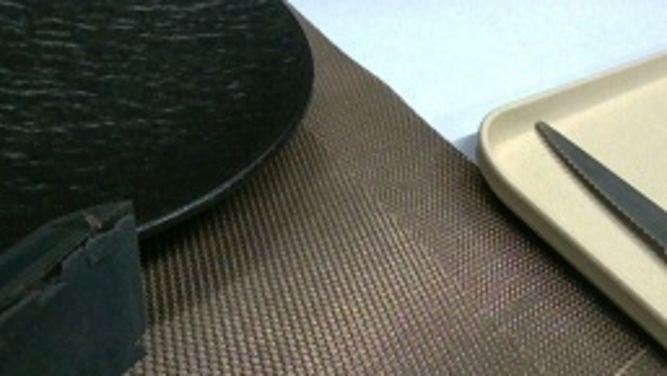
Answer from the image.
is the spot at (481, 283) further away than 20 inches from cam
Return a boolean.
Answer:
false
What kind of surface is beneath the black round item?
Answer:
a brown woven mat
Now determine: the spot at (426, 60) or the spot at (502, 234), which is farther from the camera?
Answer:
The spot at (426, 60) lies farther out.
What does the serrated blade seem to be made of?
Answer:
dark metal or plastic
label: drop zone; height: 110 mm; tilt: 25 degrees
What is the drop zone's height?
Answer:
110 mm
How far does the spot at (325, 86) lie from the point of view of this shot? No need to be exact.
Answer:
Roughly 9 inches from the viewpoint.
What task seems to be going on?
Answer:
possibly setting a table
please estimate depth for the mat at pixel (362, 322)
No need to be exact.
Answer:
I'd say 6 inches.
